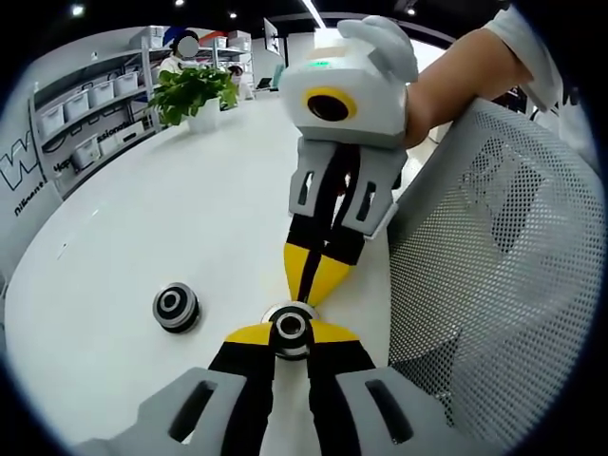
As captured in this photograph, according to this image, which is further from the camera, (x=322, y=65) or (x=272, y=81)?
(x=272, y=81)

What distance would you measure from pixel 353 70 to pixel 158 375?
237 mm

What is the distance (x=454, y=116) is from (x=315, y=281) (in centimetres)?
22.8

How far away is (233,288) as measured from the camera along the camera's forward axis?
16.6 centimetres

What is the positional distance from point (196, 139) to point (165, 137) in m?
0.345

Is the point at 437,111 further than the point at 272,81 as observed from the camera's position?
No

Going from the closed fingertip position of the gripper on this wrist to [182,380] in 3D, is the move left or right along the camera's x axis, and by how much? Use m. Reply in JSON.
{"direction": "left", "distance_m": 0.046}

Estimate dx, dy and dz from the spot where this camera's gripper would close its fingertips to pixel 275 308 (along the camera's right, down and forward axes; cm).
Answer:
(-2.2, -0.4, 2.0)

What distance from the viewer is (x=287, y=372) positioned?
11.4 centimetres

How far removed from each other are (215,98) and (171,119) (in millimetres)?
184

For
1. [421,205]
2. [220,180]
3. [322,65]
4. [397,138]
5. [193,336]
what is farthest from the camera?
[220,180]

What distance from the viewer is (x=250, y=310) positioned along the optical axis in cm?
15.1

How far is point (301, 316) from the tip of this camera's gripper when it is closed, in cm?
1.2

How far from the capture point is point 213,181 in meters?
0.315

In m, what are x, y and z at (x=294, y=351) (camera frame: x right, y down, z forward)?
(-0.005, 0.077, 0.114)

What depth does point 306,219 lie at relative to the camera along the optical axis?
14.4cm

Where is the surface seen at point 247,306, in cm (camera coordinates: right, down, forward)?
(-4.4, 6.2, 15.3)

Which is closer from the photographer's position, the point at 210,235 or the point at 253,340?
the point at 253,340

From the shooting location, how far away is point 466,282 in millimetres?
112

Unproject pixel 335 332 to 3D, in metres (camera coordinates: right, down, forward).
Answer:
(0.018, 0.052, 0.095)

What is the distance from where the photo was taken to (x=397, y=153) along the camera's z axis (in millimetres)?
114

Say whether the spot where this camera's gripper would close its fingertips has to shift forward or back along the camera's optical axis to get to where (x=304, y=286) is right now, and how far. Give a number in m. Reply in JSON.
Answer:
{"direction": "forward", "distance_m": 0.027}

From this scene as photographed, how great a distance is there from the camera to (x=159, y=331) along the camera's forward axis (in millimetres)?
128

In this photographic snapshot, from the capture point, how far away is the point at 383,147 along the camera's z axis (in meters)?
0.117

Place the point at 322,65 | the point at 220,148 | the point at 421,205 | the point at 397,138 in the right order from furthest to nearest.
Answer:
1. the point at 220,148
2. the point at 421,205
3. the point at 397,138
4. the point at 322,65

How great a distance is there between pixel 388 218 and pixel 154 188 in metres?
0.416

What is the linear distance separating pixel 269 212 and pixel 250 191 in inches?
2.47
